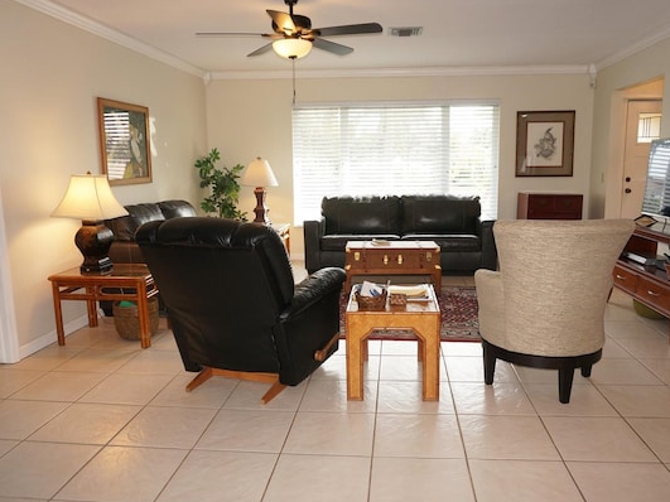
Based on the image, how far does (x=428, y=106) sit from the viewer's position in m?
7.11

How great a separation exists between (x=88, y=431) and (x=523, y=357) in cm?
235

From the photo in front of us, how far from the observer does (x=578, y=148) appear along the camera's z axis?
22.9ft

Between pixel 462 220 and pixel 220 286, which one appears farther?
pixel 462 220

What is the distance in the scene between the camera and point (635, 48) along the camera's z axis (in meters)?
5.55

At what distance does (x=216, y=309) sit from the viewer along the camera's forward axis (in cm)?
284

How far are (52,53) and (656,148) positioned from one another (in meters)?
5.04

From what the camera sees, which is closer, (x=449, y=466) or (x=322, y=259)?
(x=449, y=466)

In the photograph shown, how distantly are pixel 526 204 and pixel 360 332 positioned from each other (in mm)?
4417

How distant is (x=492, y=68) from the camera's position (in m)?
6.85

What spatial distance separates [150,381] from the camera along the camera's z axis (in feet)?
11.2

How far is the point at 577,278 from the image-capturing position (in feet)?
9.02

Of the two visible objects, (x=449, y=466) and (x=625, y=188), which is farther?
(x=625, y=188)

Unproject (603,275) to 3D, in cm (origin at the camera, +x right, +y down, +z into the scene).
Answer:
(142, 13, 279)

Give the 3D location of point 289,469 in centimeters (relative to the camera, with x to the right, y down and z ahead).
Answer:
(-20, 98, 240)

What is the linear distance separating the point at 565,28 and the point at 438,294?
2.75 m

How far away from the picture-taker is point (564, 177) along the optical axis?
706cm

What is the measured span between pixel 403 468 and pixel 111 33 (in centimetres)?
454

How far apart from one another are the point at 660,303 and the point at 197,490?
3523 mm

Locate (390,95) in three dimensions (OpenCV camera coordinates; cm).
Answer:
(74, -207, 711)

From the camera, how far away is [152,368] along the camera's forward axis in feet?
11.9

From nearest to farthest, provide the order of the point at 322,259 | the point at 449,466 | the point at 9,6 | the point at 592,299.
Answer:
the point at 449,466 → the point at 592,299 → the point at 9,6 → the point at 322,259

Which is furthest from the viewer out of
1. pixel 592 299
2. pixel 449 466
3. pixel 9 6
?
pixel 9 6
